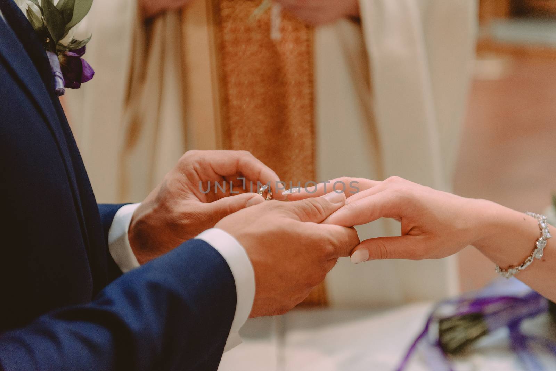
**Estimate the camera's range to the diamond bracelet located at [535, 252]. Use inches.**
28 inches

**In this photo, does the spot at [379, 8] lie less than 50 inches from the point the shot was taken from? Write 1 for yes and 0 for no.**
1

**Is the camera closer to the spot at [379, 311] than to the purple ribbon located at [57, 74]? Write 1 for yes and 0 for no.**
0

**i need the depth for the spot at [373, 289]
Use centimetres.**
82 centimetres

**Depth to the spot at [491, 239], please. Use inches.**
28 inches

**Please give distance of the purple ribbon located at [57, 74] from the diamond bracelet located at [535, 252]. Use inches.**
18 inches

